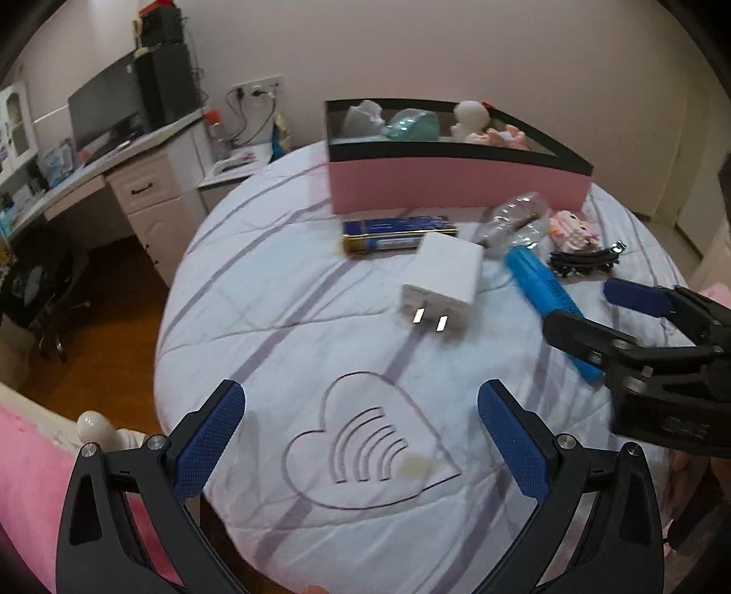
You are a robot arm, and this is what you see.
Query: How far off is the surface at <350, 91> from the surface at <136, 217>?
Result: 1069 millimetres
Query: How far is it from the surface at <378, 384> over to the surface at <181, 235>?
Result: 1111 millimetres
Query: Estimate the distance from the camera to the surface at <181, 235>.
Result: 930 millimetres
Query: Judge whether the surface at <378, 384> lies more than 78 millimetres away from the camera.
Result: Yes
